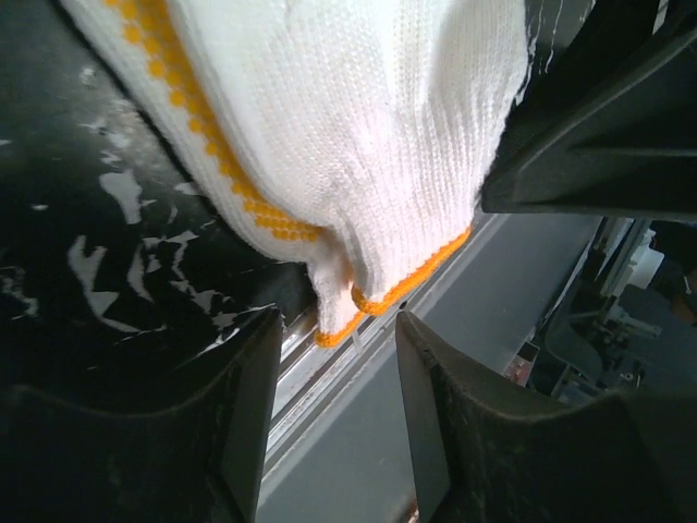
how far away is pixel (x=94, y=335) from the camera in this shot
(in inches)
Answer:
Roughly 4.3 inches.
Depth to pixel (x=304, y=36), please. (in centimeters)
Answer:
10.1 centimeters or so.
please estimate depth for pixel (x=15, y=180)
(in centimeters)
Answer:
Close to 8.3 centimeters.
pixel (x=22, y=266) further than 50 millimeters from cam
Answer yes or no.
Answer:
yes
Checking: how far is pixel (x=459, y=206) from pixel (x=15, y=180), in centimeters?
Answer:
Straight line: 13.0 centimeters.
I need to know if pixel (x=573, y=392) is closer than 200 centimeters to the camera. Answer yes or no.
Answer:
no
